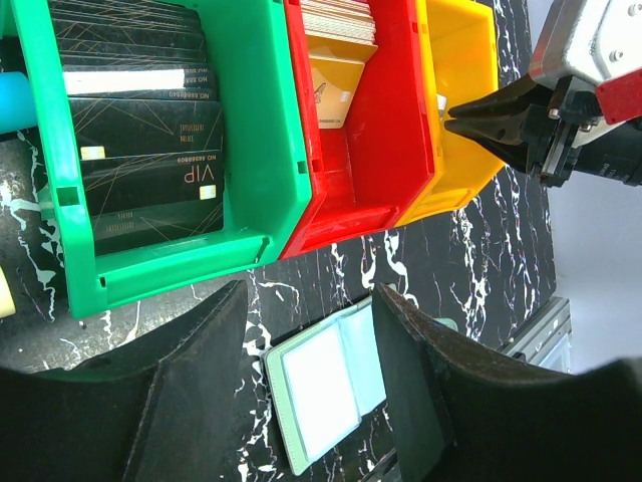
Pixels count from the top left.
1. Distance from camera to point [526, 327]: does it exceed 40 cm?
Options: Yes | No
Yes
